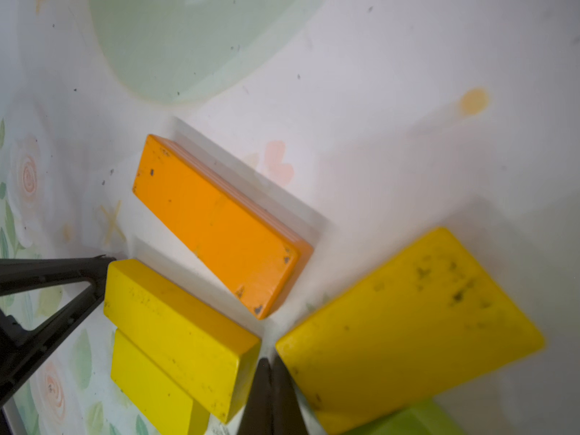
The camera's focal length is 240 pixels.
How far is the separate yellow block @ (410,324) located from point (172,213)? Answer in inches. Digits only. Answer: 3.7
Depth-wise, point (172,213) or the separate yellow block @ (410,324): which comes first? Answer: separate yellow block @ (410,324)
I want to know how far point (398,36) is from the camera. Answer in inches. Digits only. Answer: 3.0
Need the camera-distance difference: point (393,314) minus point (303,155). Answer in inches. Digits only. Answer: -0.8
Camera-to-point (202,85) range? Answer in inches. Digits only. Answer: 4.3
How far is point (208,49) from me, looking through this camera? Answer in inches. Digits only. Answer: 4.2
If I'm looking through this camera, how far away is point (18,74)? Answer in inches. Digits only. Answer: 7.8
